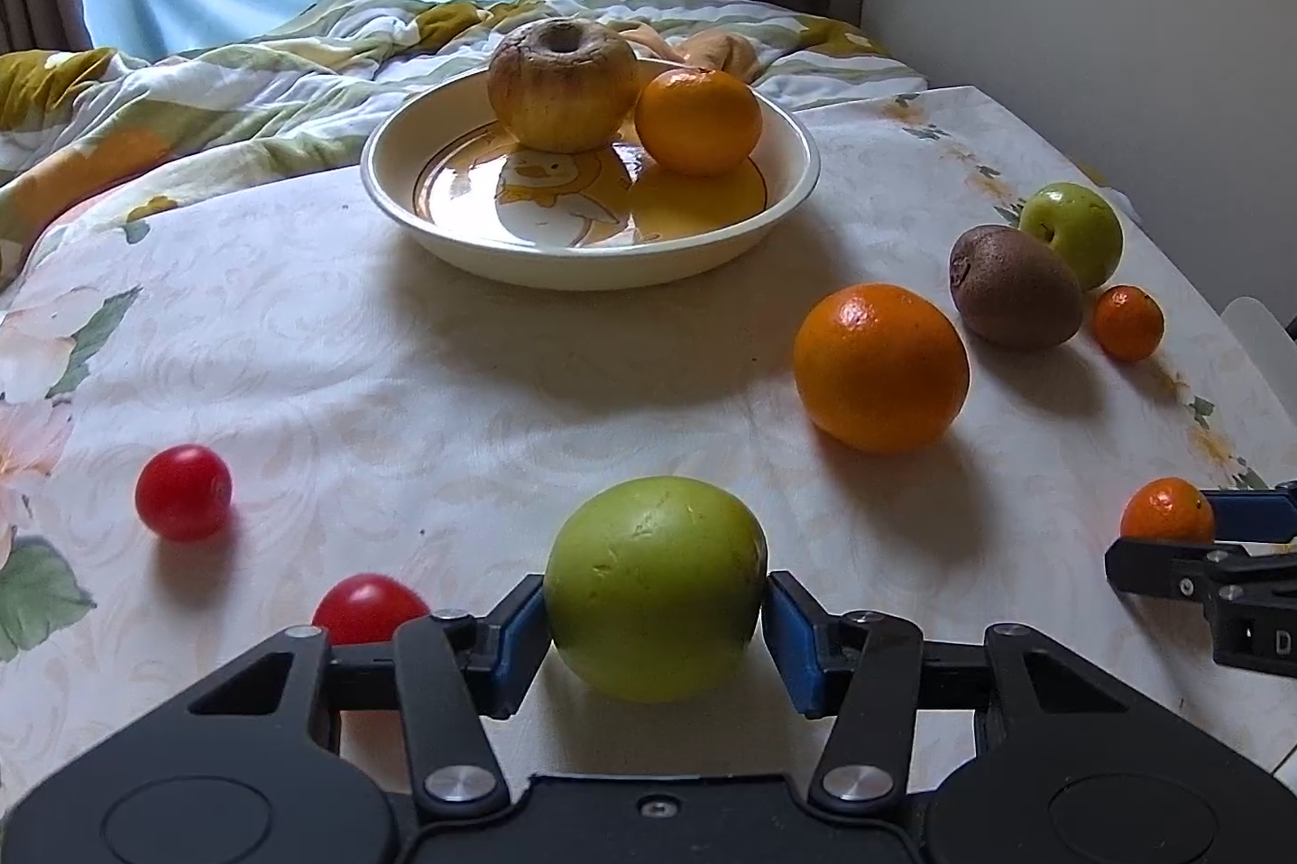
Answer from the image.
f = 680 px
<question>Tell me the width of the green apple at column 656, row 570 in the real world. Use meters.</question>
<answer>My estimate is 0.043 meters.</answer>
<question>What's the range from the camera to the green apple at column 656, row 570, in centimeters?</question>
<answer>The camera is 12.3 centimeters from the green apple at column 656, row 570.</answer>
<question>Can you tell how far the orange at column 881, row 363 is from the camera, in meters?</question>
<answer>0.186 meters or so.</answer>
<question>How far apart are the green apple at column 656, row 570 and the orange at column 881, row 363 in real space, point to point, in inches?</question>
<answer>4.0 inches</answer>
